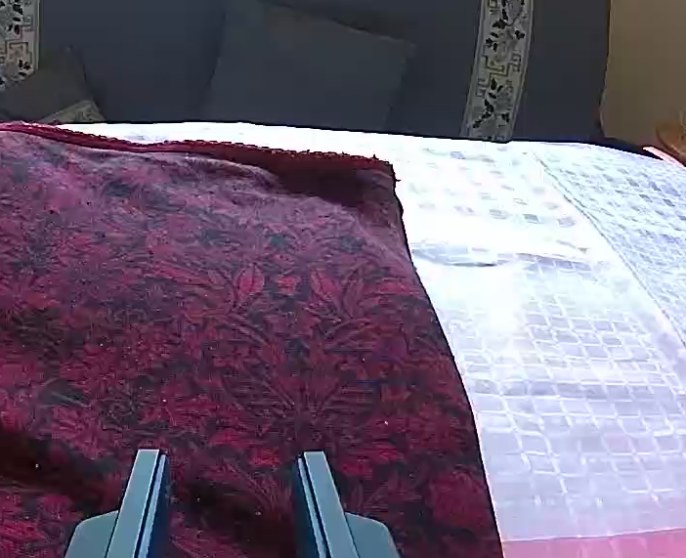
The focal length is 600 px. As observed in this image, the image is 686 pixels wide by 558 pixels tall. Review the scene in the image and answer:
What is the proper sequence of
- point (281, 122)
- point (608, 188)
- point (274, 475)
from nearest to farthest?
1. point (274, 475)
2. point (608, 188)
3. point (281, 122)

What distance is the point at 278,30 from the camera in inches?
40.70

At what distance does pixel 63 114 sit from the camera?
107.1 cm

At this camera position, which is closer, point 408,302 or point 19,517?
point 19,517

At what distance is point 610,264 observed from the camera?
35.8 cm

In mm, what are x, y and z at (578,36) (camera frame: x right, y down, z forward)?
(534, -527, 1176)

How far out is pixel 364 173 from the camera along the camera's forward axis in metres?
0.27

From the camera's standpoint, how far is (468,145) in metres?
0.51

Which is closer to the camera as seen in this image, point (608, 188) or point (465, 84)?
point (608, 188)

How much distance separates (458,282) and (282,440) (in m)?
0.19

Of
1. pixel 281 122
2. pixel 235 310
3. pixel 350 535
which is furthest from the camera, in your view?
pixel 281 122

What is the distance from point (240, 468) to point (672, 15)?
67.30 inches

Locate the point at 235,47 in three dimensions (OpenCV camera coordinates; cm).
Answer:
(-18.7, -43.5, 105.2)

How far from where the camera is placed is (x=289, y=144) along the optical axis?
44.5 centimetres

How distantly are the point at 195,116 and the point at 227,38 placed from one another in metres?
0.18

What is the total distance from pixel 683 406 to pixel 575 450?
7.8 centimetres

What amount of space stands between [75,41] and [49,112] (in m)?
0.16

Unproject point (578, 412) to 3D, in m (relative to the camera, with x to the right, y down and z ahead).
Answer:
(0.103, 0.055, 0.241)

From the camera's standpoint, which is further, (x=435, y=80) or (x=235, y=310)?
(x=435, y=80)

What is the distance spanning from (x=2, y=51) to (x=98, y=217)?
1155 millimetres

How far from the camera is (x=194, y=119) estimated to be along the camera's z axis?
115.6 centimetres

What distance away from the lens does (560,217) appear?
0.41 metres

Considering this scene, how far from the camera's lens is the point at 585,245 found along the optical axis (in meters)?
0.38
